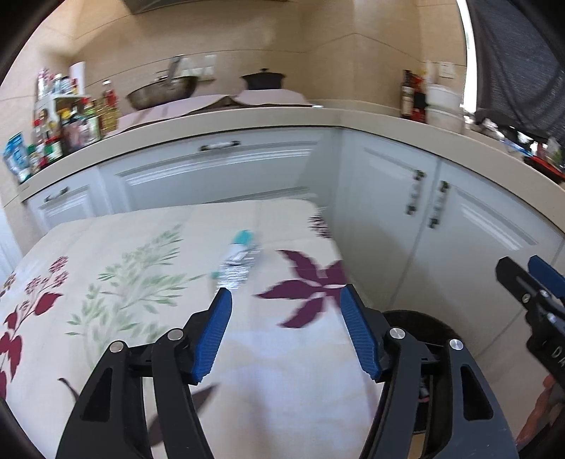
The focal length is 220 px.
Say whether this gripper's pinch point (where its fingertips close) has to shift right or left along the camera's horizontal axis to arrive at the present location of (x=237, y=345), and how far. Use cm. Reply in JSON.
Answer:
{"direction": "left", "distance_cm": 4.2}

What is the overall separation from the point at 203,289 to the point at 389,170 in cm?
54.9

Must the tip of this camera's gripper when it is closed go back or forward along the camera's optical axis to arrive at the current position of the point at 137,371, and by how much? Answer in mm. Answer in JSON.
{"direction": "back", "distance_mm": 72}

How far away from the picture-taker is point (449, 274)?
0.408m

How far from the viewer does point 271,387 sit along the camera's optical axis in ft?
0.454

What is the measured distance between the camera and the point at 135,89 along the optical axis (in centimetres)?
70.2

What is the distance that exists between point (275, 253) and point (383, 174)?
1.500 ft

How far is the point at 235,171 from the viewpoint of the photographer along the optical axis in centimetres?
63.1

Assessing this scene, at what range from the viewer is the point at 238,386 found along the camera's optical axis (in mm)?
137

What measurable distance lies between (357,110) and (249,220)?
68.5 cm

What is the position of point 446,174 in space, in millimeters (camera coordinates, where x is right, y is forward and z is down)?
(356, 367, -138)

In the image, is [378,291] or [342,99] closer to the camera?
[378,291]

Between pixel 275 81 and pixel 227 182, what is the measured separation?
50.3 centimetres

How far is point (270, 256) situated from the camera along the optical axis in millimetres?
273

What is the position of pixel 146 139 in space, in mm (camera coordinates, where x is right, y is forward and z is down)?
(-380, 460, -267)

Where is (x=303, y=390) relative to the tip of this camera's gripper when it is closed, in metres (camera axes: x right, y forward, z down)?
(0.014, 0.005, 0.083)

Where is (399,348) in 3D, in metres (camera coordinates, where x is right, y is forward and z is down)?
(0.043, 0.065, 0.042)

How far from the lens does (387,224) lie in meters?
0.596

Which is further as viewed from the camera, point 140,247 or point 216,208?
point 216,208

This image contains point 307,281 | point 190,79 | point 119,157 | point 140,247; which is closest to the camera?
point 307,281

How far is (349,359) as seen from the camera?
6.14 inches

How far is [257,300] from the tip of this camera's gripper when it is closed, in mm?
93

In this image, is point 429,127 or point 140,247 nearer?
point 140,247

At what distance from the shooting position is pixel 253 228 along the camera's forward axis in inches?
13.03

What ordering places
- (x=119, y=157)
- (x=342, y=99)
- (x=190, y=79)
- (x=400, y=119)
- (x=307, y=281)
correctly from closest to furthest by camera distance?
(x=307, y=281)
(x=400, y=119)
(x=119, y=157)
(x=190, y=79)
(x=342, y=99)

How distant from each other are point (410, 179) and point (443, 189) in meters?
0.115

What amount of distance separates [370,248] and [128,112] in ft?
3.775
